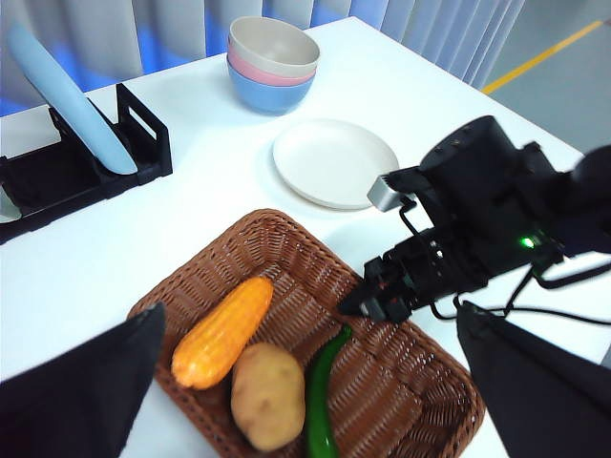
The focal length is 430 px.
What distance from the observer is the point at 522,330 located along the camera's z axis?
0.357 ft

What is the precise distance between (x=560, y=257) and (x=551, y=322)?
332mm

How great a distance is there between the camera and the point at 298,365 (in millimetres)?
413

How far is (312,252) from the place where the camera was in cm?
47.5

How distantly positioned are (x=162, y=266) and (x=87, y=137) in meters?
0.166

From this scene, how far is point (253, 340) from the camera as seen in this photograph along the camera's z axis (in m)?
0.459

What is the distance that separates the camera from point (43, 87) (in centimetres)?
43.4

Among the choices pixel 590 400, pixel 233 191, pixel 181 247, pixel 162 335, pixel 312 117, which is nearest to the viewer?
pixel 590 400

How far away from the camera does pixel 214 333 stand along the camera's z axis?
0.403 meters

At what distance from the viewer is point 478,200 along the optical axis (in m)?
0.304

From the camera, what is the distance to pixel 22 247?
1.661 ft

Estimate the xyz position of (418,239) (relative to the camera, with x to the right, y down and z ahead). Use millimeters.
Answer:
(89, 8, 365)

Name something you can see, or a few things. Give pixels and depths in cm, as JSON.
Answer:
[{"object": "green cucumber", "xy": [320, 392], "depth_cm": 41.4}, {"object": "potato", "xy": [267, 396], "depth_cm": 37.3}, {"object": "corn", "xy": [221, 329], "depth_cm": 41.0}, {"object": "white plate", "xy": [333, 163], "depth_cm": 69.0}, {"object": "basket", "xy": [240, 239], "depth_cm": 47.4}]

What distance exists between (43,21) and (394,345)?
25.83 inches

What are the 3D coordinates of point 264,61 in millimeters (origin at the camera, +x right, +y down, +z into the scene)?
(-71, -250, 645)

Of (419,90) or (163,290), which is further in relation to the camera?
(419,90)

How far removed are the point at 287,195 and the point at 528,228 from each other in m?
0.390

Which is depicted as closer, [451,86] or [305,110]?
[305,110]
